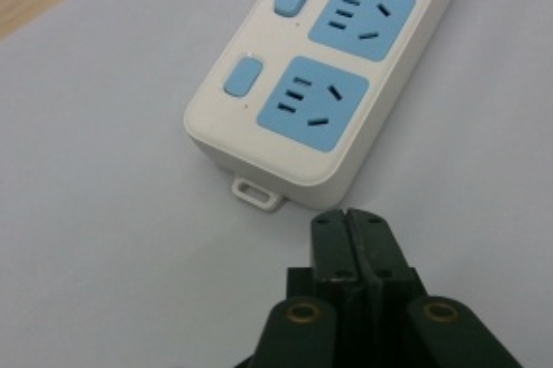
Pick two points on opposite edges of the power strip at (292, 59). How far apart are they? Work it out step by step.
Actual span ≈ 7.2 cm
Edges: (240, 31), (388, 112)
Span in the image = sqrt((388 - 240)^2 + (112 - 31)^2) = 169 px
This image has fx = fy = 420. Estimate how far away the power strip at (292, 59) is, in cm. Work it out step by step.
Distance = focal length * actual span / span in the image = 420 * 7.2 / 169 = 17.9 cm
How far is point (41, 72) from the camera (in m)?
0.24
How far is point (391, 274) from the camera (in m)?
0.08
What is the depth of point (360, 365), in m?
0.08
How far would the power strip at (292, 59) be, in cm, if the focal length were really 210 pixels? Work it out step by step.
Distance = focal length * actual span / span in the image = 210 * 7.2 / 169 = 8.9 cm
